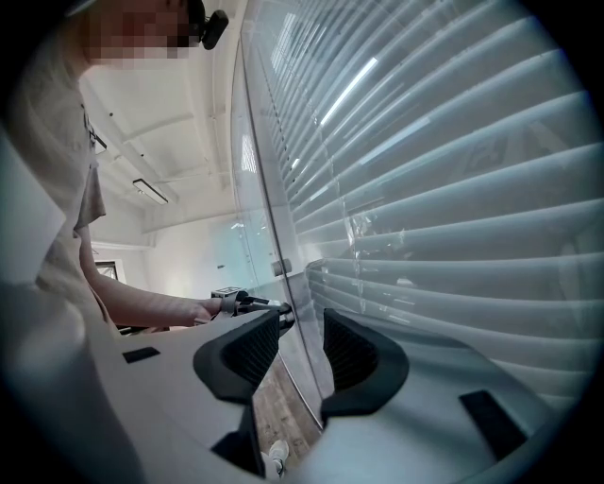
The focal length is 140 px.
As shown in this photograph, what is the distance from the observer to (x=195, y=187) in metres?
3.616

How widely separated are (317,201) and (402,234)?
12.2 cm

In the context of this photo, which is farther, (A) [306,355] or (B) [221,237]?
(B) [221,237]

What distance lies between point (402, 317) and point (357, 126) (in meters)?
0.183

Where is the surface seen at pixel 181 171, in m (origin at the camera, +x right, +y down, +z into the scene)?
(-2.915, -1.657, 2.690)

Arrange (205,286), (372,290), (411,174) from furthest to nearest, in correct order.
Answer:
(205,286)
(372,290)
(411,174)

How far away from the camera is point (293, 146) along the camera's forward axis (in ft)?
0.690

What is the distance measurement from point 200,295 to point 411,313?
478.0 centimetres

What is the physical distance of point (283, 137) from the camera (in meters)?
0.234

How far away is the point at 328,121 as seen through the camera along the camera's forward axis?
129mm

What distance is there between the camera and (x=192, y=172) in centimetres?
282.7

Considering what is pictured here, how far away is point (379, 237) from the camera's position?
113mm

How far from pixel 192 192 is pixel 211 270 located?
2567mm

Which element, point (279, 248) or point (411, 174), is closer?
point (411, 174)

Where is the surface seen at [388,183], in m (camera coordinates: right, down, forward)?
(0.067, -0.042, 0.094)

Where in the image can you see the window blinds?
(453, 189)

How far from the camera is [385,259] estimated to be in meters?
0.111

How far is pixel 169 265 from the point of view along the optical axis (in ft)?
10.821
